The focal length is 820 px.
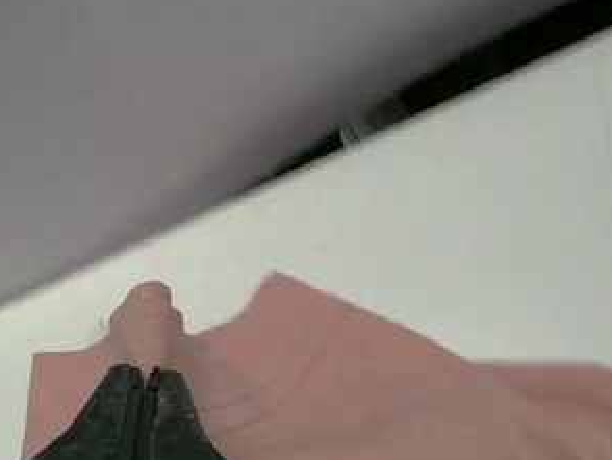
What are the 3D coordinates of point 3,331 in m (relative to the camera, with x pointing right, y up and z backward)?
(-0.162, -0.054, -0.419)

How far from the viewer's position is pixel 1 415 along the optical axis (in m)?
0.397

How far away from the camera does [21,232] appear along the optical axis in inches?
15.90

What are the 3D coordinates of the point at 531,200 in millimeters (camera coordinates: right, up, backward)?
(112, 14, -436)

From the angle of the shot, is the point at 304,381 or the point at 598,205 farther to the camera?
the point at 598,205

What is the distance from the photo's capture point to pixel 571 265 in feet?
1.372

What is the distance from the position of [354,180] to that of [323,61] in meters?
0.064

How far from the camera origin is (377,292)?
417mm

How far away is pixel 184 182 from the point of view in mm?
445

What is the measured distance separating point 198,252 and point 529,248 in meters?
0.166

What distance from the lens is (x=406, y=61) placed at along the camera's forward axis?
0.476 meters

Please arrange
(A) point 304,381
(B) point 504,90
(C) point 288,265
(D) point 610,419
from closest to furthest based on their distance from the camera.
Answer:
(D) point 610,419 < (A) point 304,381 < (C) point 288,265 < (B) point 504,90

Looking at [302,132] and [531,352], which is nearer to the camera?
[531,352]

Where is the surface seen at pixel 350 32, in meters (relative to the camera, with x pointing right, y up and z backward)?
(0.021, 0.099, -0.429)

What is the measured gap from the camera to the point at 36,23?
0.317 m

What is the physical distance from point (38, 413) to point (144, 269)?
94 mm

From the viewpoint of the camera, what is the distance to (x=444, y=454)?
1.143ft

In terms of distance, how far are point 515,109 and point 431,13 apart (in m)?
0.067

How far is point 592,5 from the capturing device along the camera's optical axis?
50.9 cm

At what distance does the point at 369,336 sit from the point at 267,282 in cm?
6.0

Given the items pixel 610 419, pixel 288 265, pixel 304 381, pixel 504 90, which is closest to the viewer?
pixel 610 419

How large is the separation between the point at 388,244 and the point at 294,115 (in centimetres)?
9.0

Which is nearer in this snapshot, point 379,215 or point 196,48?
point 196,48
